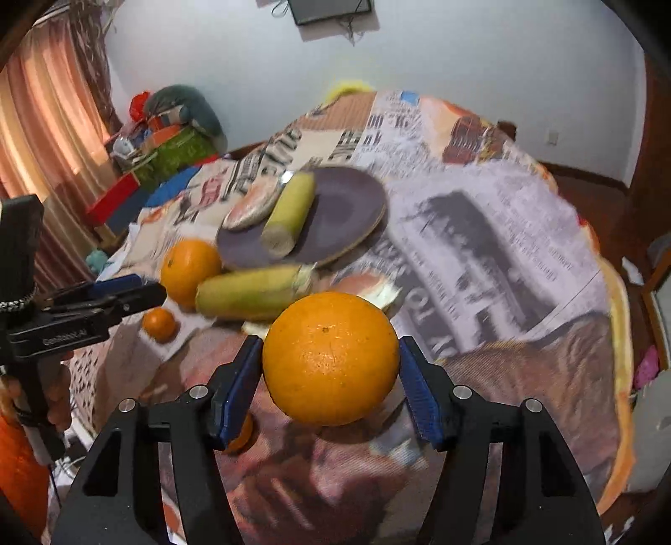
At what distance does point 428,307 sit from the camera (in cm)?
17.4

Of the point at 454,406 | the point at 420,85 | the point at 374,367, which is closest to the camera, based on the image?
the point at 454,406

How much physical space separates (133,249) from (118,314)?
0.365 metres

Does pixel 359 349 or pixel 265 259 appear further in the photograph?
pixel 265 259

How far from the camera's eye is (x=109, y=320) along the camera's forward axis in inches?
4.70

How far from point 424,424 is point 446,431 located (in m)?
0.013

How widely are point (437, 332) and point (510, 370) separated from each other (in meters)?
0.062

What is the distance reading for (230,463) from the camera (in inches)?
4.81

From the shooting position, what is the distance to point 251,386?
0.307ft

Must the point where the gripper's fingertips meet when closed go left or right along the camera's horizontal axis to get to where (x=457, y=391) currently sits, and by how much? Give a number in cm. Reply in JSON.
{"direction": "right", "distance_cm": 4.2}

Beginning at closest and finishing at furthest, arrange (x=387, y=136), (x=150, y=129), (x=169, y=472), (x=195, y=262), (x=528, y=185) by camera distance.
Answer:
(x=169, y=472), (x=195, y=262), (x=528, y=185), (x=387, y=136), (x=150, y=129)

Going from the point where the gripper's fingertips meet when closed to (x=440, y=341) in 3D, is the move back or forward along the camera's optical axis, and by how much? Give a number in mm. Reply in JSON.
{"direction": "forward", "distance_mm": 25}

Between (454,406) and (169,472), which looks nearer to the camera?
(454,406)

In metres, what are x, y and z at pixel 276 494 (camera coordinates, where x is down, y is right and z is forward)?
(0.120, -0.029, 0.104)

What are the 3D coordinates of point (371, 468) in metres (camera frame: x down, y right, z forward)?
(0.102, 0.023, 0.110)

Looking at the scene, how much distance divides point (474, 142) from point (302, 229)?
36.4 cm

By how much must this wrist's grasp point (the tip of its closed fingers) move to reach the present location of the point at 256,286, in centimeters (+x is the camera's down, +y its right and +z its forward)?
(-3.1, -4.7, 3.7)

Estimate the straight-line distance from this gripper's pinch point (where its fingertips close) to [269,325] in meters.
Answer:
0.065

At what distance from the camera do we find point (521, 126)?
1.008 m

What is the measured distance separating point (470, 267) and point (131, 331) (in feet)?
1.119

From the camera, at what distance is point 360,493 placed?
0.329 feet

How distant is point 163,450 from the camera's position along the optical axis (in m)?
0.131

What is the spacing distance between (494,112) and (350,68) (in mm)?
842

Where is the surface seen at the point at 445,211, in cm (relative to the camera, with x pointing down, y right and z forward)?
(-6.8, 12.0, 24.0)

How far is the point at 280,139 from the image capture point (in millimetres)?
468

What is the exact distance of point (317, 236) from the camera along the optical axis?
0.255 meters

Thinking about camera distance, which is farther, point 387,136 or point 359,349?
point 387,136
